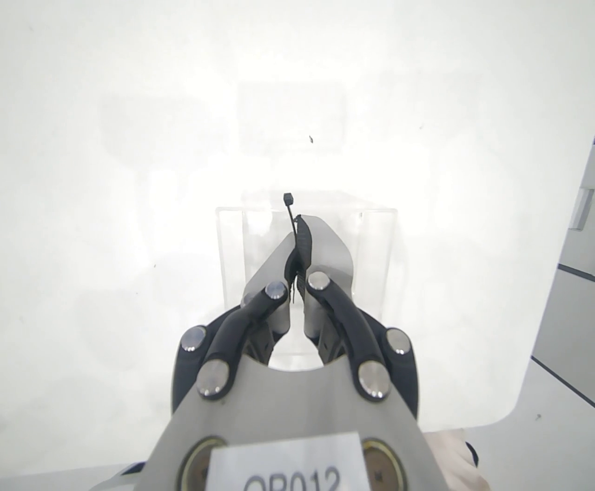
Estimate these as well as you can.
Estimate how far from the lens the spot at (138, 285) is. Roughly 15.7 centimeters
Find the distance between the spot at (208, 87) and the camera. Roughly 12.3 centimeters
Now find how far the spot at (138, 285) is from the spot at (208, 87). Roughly 14.9 centimeters
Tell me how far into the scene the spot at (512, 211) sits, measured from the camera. Roughly 15.5 centimeters
